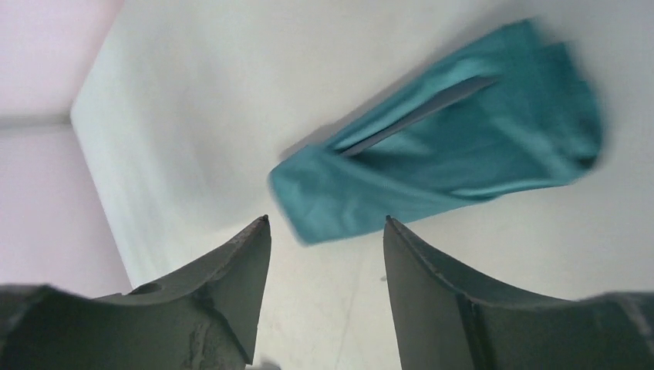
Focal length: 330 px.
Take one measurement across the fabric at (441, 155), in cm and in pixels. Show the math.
Actual size ≈ 24.9 cm
Endpoints: (298, 235), (581, 79)
Apparent size = sqrt((581 - 298)^2 + (235 - 79)^2) = 323 px
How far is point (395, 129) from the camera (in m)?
0.247
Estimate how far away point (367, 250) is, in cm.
31.2
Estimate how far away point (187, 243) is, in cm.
54.6
